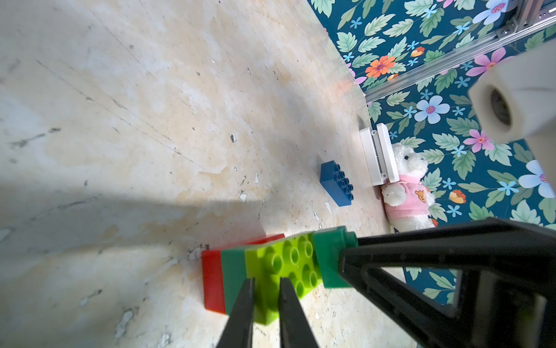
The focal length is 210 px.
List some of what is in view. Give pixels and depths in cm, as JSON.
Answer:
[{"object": "lime-green brick", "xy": [285, 264], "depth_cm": 9.5}]

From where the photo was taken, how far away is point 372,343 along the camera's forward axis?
0.288 meters

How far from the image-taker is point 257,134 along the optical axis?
18.2 centimetres

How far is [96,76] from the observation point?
94 millimetres

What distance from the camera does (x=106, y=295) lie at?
0.081 metres

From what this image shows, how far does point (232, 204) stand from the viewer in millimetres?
143

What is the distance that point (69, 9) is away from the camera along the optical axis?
9.1 centimetres

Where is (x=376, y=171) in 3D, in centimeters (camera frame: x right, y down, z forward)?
(23.5, -0.5, 50.2)

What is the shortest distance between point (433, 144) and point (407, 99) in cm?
17.4

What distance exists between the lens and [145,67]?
11.4 cm

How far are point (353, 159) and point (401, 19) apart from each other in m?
0.415

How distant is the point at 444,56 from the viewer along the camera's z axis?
675mm

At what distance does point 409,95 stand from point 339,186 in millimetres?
672

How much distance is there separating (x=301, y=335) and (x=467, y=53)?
903 mm

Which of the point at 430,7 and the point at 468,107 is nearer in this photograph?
the point at 430,7

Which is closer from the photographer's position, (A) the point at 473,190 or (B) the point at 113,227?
(B) the point at 113,227

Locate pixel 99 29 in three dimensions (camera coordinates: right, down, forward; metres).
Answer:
(-0.091, -0.069, 0.099)

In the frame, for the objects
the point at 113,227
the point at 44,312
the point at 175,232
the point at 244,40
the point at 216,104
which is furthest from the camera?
the point at 244,40
